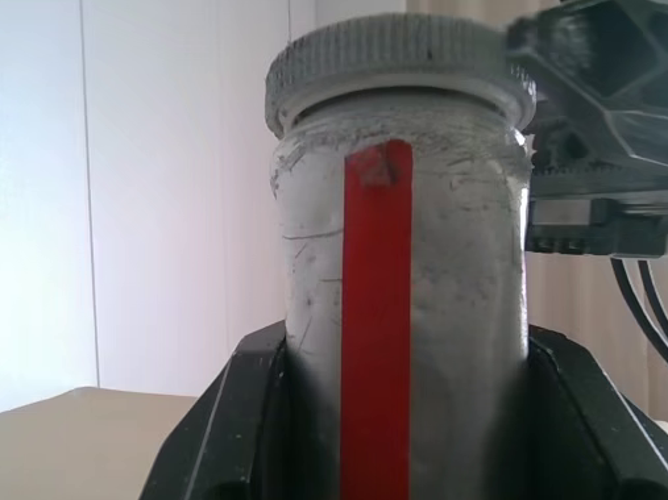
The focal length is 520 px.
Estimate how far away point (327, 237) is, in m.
0.070
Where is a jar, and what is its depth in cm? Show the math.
Pixel: (395, 373)
Edge pixels: (285, 313), (524, 311)
Apparent size = √((524 - 285)² + (313 - 311)²) = 239 px
Real size ≈ 3.4 cm
Depth = focal length × real size / apparent size = 520 × 3.4 / 239 = 7.4 cm
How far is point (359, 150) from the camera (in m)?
0.069
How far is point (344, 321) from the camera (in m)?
0.069
